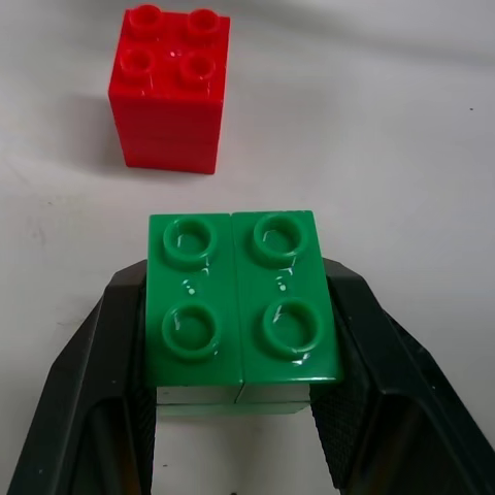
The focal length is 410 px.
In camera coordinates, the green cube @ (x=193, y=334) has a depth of 7.1 cm.
